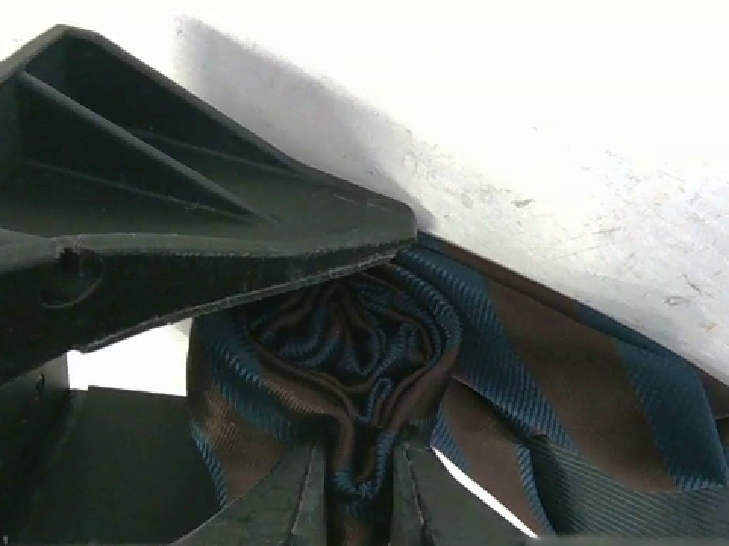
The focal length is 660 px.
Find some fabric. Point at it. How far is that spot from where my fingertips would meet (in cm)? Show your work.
Where the fingertips would meet: pixel (360, 432), depth ≈ 14.9 cm
Fabric: pixel (608, 442), depth ≈ 14.6 cm
Forward = object depth - fingertip depth = 14.6 - 14.9 = -0.3 cm
Right of the fingertips ≈ 5.5 cm
Down from the fingertips ≈ 0.2 cm
Distance = sqrt(forward^2 + right^2 + down^2) = sqrt((-0.3)^2 + 5.5^2 + 0.2^2) = 5.5 cm
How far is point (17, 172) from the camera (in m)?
0.12
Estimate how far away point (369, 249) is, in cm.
13.4
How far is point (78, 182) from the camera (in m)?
0.12
